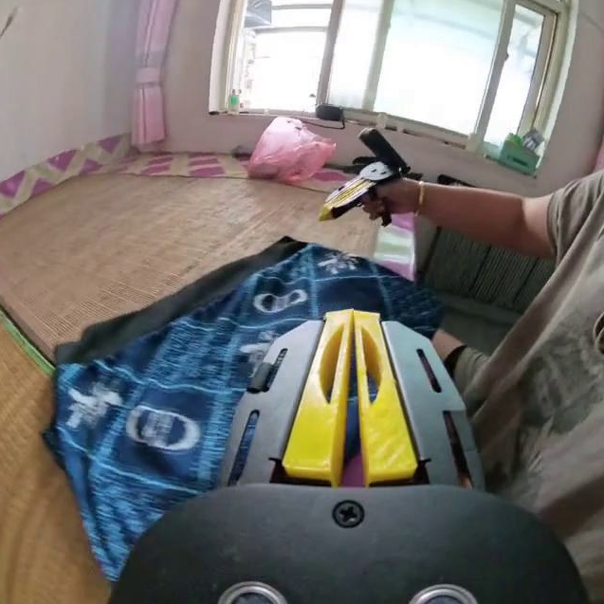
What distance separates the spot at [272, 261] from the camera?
69.4 cm
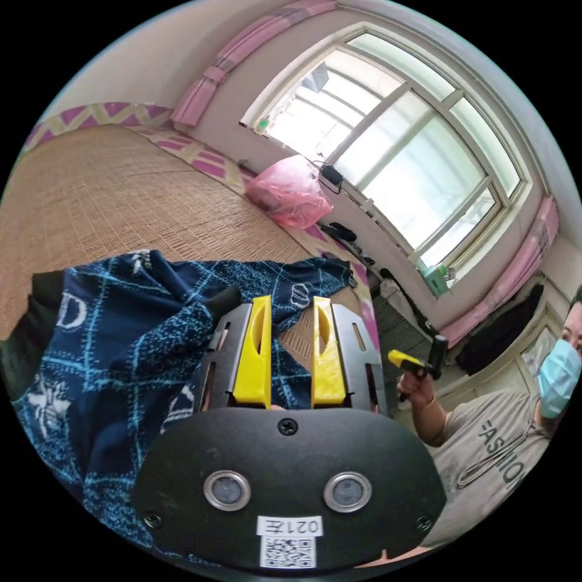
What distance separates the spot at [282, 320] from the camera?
35.8 cm
